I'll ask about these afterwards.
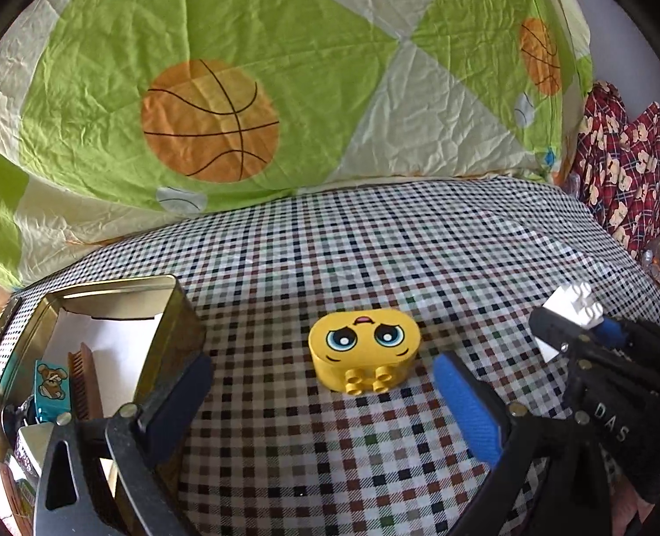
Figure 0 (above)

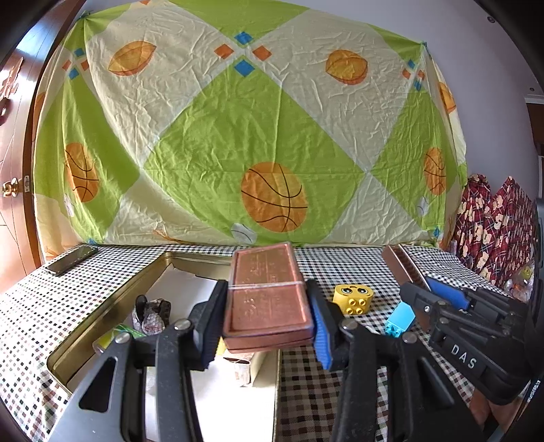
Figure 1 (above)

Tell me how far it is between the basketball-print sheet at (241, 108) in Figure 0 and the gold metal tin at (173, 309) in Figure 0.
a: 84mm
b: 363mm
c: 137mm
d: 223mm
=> d
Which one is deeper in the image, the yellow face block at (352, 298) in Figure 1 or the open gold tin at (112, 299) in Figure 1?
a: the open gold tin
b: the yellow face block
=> b
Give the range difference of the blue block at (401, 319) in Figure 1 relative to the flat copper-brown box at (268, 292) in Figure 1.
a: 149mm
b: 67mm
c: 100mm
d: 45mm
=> c
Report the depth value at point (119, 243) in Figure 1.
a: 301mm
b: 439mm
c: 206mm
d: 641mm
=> b
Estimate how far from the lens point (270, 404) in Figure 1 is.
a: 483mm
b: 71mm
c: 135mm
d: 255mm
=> c
